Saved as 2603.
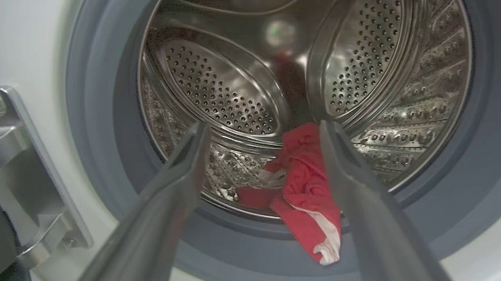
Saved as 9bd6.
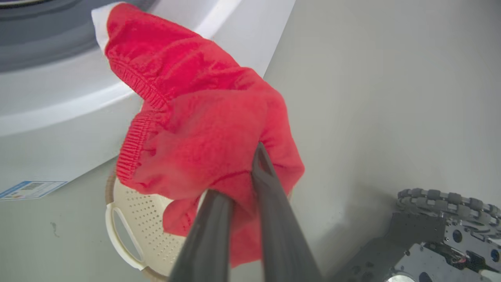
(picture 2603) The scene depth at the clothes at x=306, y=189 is 38.5 centimeters.
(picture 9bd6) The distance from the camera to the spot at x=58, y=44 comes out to 18.9 centimeters.
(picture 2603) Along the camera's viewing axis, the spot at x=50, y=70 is 17.2 centimeters out.
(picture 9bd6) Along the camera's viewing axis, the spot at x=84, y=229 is 43.3 centimeters out.
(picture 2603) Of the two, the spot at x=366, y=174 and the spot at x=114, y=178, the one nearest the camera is the spot at x=366, y=174.
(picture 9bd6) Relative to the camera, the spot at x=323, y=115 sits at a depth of 56.2 centimeters.
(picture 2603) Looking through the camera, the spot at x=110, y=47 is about 16.3 centimeters away.
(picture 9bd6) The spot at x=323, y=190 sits 51.0 centimeters from the camera.
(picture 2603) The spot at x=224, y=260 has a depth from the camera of 27.2 centimeters.
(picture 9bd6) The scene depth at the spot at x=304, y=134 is 54.2 centimeters.
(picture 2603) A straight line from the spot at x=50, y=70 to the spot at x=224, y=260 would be 20.5 centimeters long.
